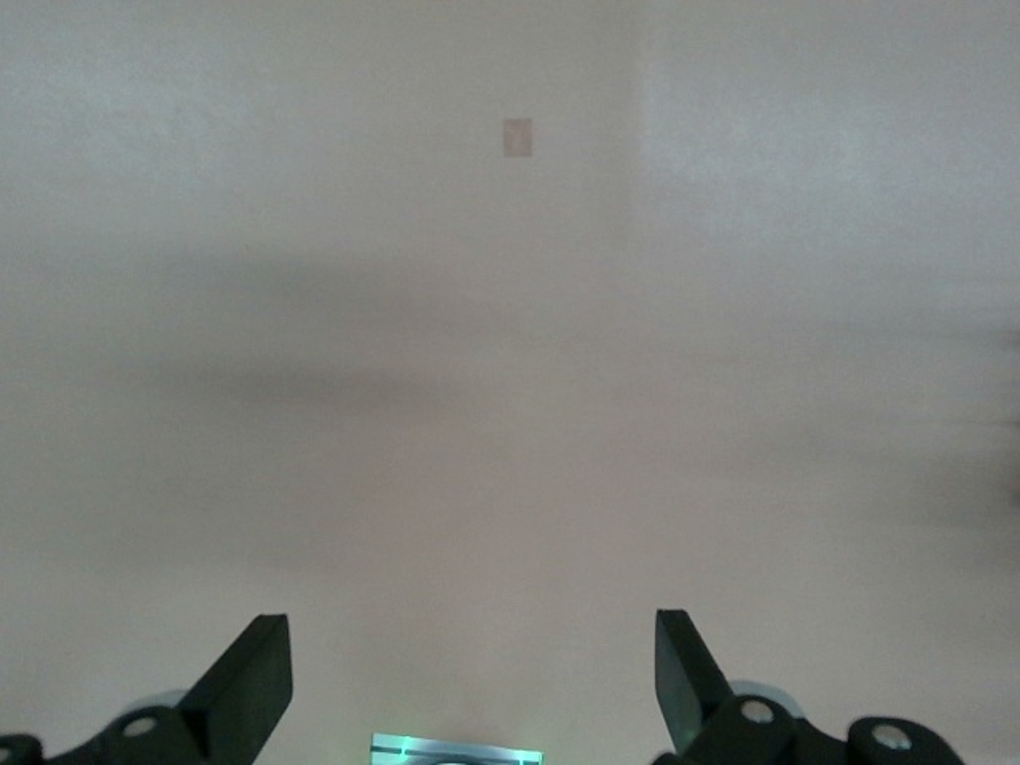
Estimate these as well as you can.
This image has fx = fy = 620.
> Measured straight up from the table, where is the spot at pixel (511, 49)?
Approximately 0.0 centimeters
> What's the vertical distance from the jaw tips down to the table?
Approximately 40.4 centimeters
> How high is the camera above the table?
Approximately 54.3 centimeters
